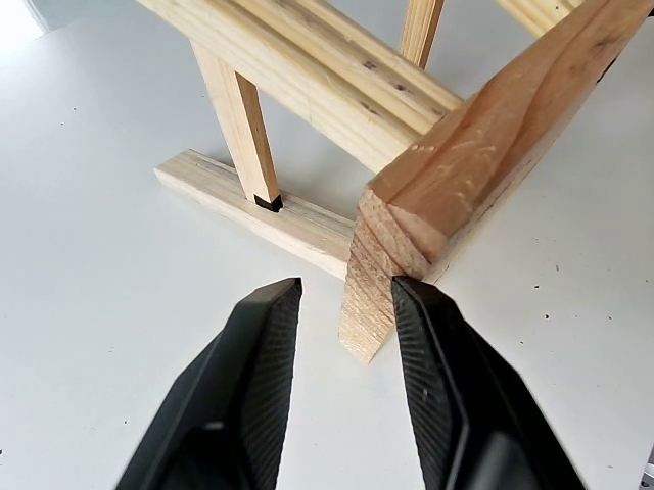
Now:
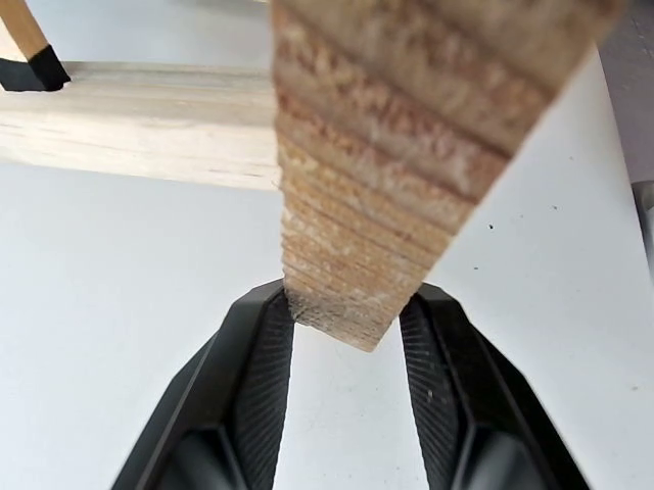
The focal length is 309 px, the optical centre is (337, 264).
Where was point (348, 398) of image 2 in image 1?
[395, 397]
